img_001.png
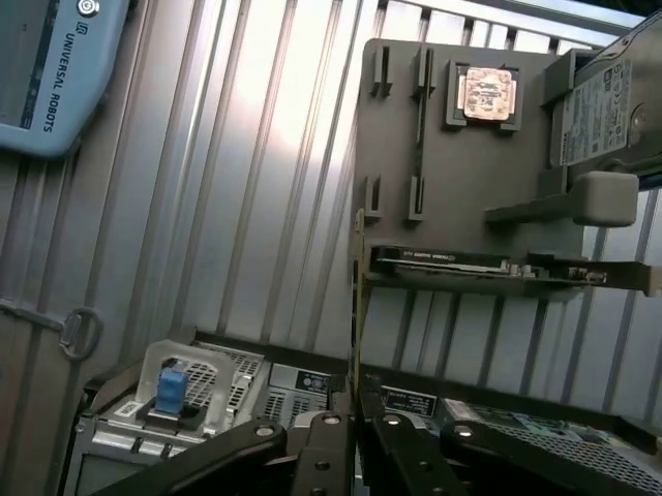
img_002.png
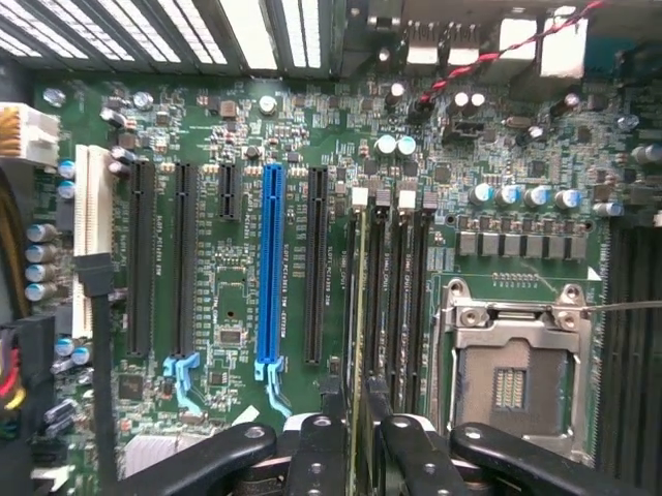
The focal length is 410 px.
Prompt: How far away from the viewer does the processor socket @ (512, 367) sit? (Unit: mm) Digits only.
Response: 194

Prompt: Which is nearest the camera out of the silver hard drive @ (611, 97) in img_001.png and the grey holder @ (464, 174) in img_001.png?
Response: silver hard drive

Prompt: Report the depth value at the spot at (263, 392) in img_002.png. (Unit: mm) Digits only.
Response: 197

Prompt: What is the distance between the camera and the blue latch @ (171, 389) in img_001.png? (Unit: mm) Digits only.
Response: 198

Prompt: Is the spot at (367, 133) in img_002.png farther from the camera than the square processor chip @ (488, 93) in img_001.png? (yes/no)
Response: no

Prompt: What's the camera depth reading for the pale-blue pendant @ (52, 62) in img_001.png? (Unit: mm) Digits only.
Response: 311

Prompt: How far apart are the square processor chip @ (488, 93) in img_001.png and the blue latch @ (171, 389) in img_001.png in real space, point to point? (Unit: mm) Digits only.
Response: 323

